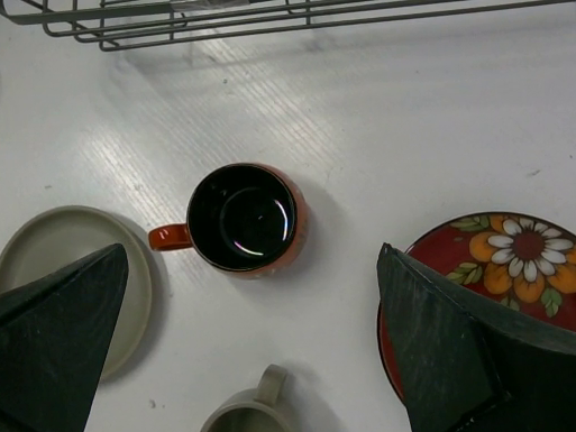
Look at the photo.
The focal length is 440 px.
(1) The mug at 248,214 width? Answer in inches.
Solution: 3.2 in
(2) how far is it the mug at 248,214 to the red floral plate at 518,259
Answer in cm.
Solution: 19.1 cm
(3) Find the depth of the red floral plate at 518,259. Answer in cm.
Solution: 30.1 cm
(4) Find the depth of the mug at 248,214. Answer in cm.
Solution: 33.4 cm
